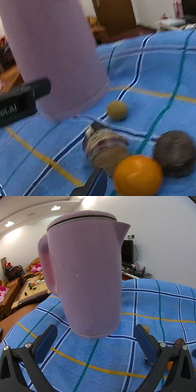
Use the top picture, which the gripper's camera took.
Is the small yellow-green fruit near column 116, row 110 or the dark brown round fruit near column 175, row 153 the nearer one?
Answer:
the dark brown round fruit
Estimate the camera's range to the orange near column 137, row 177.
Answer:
118 millimetres
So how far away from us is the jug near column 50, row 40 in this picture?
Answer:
230 millimetres
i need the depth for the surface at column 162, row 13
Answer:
2681 millimetres
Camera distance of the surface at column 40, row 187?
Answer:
176 millimetres
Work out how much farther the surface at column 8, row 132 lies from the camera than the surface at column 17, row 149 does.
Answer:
46 millimetres
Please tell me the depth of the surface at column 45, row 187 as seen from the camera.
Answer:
175 millimetres
